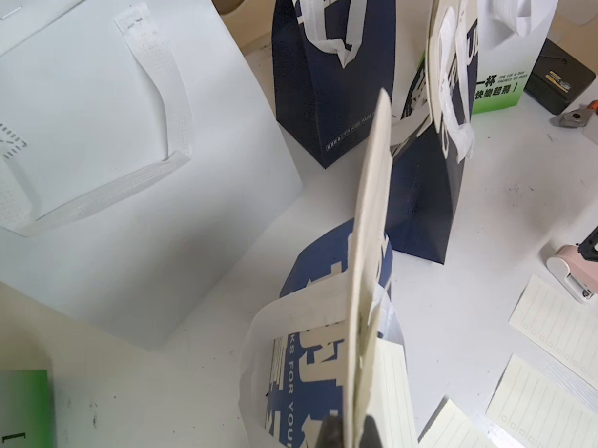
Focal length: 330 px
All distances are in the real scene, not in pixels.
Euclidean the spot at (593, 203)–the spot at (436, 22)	14.9 inches
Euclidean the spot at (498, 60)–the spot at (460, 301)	11.1 inches
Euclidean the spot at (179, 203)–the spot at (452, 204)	9.1 inches
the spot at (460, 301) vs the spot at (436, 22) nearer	The spot at (436, 22)
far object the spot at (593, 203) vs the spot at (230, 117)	The spot at (593, 203)
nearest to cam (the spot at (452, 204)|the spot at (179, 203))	The spot at (452, 204)
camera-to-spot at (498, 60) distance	15.1 inches
